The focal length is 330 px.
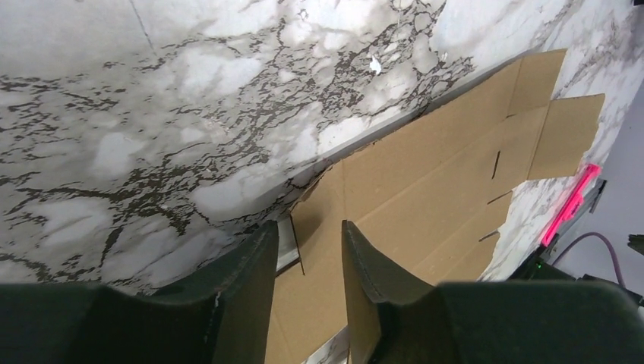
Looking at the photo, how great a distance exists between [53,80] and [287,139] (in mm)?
77

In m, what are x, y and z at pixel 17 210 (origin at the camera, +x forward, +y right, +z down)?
(0.090, -0.085, 0.007)

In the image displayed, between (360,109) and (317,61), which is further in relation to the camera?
(360,109)

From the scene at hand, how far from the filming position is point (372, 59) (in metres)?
0.150

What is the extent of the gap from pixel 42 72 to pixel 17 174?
2.8 cm

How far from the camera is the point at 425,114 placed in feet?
0.634

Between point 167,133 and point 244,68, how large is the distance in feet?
0.112

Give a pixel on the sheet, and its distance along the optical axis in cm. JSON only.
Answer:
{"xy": [440, 174], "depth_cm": 22.8}

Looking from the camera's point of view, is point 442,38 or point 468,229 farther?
point 468,229

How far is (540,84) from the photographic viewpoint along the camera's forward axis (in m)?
0.253

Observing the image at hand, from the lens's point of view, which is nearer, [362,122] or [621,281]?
[362,122]

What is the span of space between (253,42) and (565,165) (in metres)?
0.355

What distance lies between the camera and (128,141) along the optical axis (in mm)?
100

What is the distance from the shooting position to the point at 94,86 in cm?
9.0

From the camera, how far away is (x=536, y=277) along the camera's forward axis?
55.8cm

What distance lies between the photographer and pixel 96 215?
0.103m

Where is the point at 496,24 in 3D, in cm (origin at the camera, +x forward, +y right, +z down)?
(20.3, 10.7, -10.1)

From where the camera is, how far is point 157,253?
0.399 ft

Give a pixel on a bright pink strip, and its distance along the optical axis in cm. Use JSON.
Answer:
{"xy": [573, 203], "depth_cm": 55.6}
